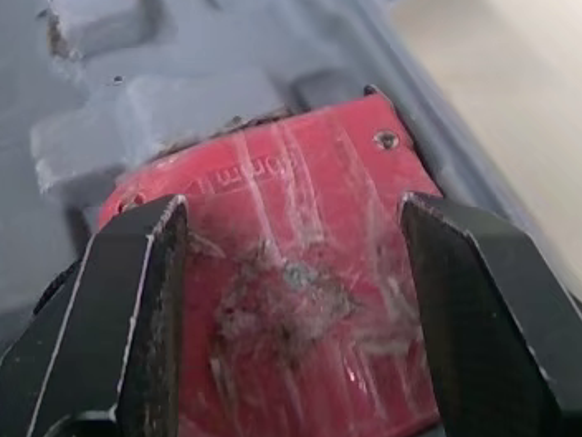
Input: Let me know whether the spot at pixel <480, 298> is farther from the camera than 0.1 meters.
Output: Nope.
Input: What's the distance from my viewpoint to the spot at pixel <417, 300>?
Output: 0.10 meters.
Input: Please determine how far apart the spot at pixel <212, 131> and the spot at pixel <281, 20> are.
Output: 0.04 meters.
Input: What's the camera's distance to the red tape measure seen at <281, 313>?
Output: 0.10 meters.
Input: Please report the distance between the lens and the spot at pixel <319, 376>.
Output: 0.09 meters.
